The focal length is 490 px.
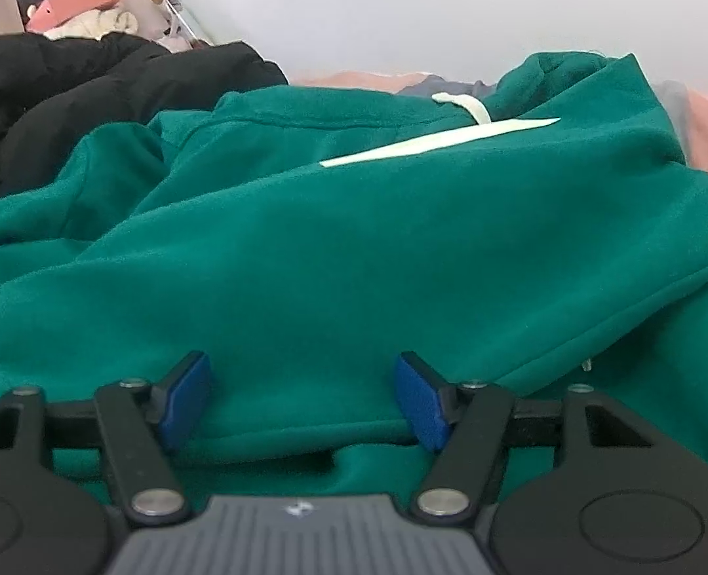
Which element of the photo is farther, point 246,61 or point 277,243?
point 246,61

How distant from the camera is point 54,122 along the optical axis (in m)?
0.39

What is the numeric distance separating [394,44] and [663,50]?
0.85 meters

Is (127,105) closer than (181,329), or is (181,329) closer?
(181,329)

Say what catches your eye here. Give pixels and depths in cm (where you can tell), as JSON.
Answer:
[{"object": "green hoodie", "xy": [360, 247], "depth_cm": 15.7}, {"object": "white drawstring", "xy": [478, 109]}, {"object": "black padded jacket", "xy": [33, 103]}]

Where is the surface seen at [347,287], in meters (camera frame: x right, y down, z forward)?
(-0.002, 0.000, 0.153)

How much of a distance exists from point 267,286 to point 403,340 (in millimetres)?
46

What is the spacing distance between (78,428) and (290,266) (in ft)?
0.27

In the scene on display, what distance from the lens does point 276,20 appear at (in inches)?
59.34

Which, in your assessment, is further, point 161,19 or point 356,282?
point 161,19

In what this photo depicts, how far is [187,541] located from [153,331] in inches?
4.02

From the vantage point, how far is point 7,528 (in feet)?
0.14

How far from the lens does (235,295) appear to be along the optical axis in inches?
5.67

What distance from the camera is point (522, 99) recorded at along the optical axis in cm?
32.9

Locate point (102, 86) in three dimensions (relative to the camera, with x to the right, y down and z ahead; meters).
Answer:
(-0.259, -0.208, 0.425)

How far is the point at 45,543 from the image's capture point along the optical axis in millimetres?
44

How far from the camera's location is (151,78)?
1.466 feet

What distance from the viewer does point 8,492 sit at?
50 millimetres
